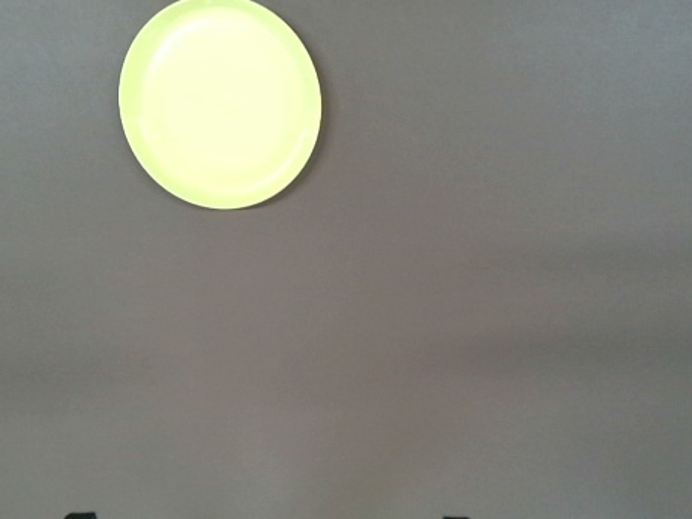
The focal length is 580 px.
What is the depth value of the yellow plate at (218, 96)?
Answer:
0.535 m.
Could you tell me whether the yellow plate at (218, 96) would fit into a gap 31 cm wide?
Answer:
Yes.
